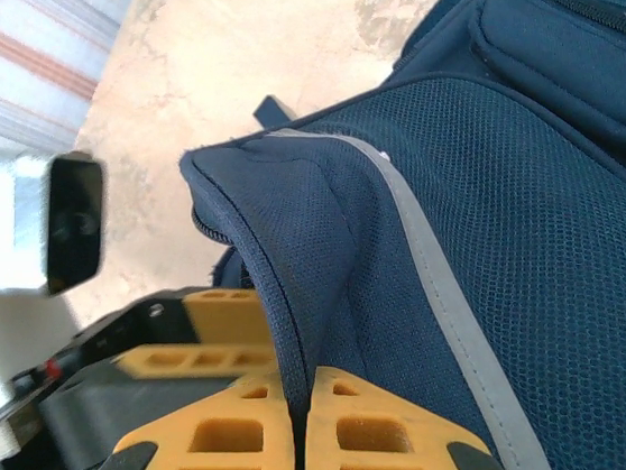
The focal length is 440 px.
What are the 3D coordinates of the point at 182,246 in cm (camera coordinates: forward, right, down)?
(44.9, -13.5, 1.2)

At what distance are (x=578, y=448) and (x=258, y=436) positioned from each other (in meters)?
0.080

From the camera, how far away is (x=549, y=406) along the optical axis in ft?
0.354

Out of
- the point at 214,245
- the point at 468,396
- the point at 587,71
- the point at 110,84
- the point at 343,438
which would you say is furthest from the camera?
the point at 110,84

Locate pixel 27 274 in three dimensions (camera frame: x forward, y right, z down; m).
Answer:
(0.115, -0.076, 0.010)

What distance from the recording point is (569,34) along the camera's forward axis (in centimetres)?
18.0

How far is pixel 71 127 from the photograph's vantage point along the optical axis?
65.6cm

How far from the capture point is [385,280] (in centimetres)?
12.3

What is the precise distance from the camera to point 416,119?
0.530ft

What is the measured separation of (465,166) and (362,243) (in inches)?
2.03

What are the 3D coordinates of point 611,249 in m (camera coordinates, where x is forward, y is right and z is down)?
(0.126, 0.086, 0.004)

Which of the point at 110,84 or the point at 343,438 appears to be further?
the point at 110,84

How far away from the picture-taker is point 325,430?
6.7cm

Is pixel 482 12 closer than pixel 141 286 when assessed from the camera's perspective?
Yes

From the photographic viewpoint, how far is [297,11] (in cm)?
42.8

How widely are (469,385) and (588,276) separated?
0.158ft

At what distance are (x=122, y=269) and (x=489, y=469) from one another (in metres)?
0.508

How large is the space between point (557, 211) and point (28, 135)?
2.290 ft

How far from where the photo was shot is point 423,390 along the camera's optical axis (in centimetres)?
11.2

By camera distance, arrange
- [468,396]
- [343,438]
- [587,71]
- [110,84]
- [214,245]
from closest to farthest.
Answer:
[343,438]
[468,396]
[587,71]
[214,245]
[110,84]

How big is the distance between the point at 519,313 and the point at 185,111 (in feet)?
1.525

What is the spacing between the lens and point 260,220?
0.289 ft
